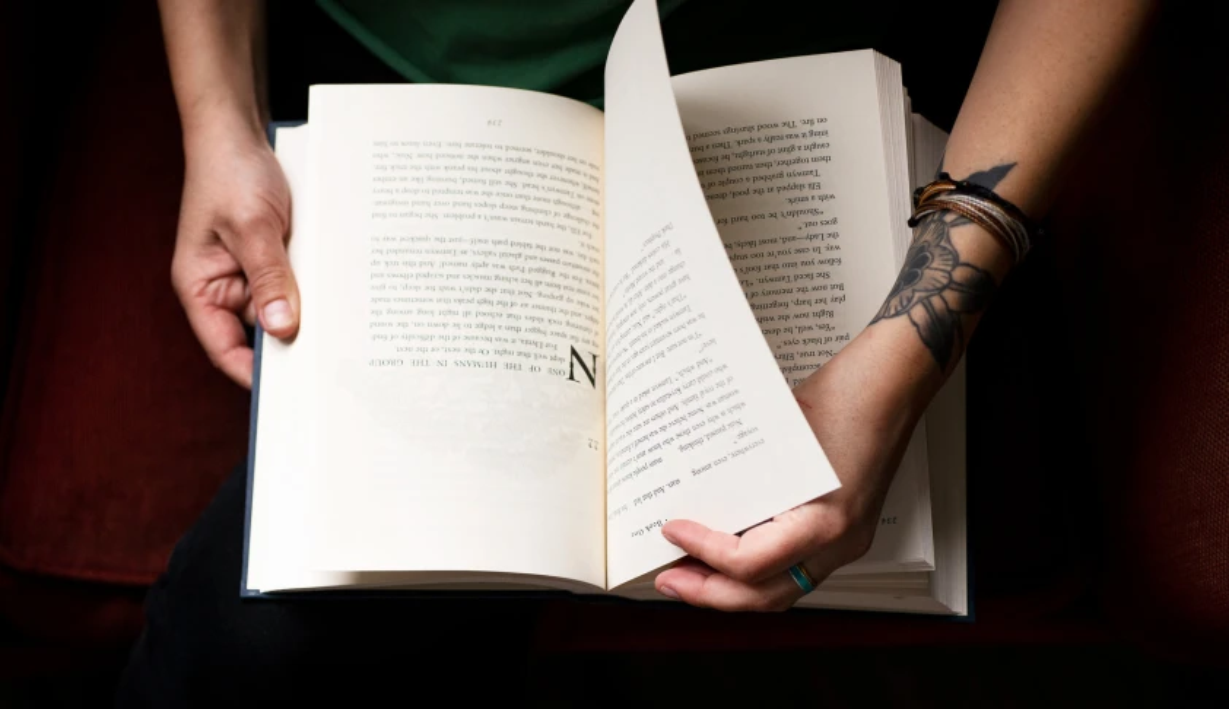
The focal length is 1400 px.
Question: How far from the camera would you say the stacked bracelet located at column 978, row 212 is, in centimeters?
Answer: 64.3 centimeters.

